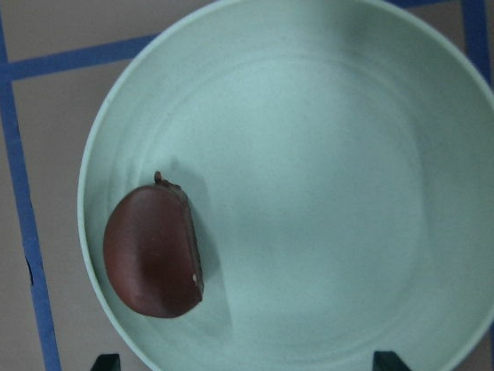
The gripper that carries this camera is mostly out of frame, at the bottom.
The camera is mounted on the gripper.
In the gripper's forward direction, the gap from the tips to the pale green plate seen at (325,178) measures 47 mm.
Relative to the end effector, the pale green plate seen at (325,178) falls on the right.
